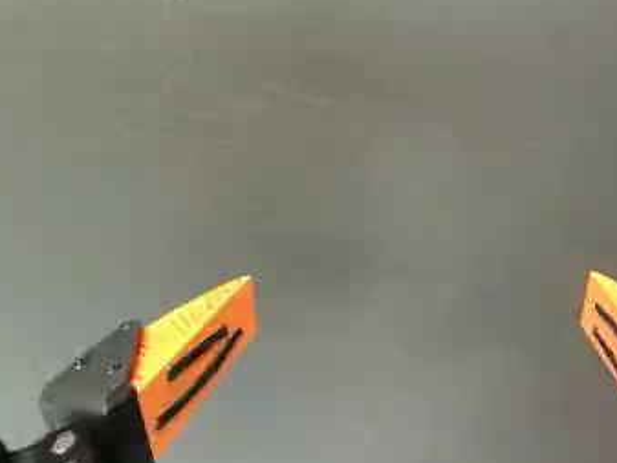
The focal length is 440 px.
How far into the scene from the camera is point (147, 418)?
0.446 feet

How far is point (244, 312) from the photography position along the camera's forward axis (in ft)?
0.613

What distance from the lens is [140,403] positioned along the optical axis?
0.436 ft

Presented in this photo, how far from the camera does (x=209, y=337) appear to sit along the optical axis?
0.167 m

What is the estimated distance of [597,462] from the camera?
0.340 metres

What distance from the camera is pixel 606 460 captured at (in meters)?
0.339

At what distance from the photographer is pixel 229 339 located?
0.183 metres

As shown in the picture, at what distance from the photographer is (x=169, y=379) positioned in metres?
0.145

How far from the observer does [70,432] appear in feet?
0.393
